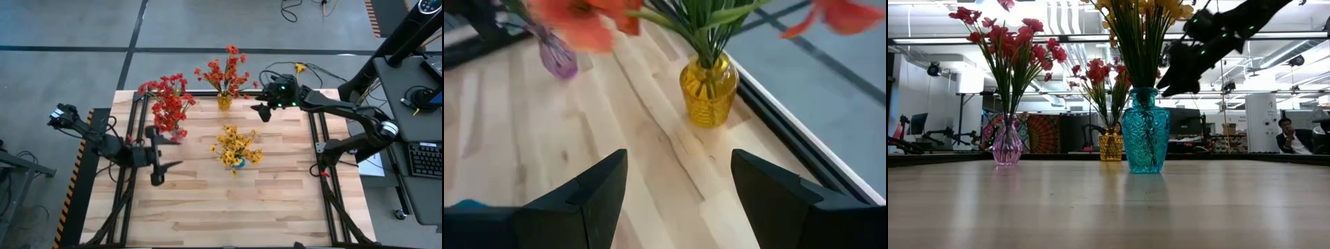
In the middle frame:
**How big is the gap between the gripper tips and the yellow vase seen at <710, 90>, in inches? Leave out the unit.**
6.6

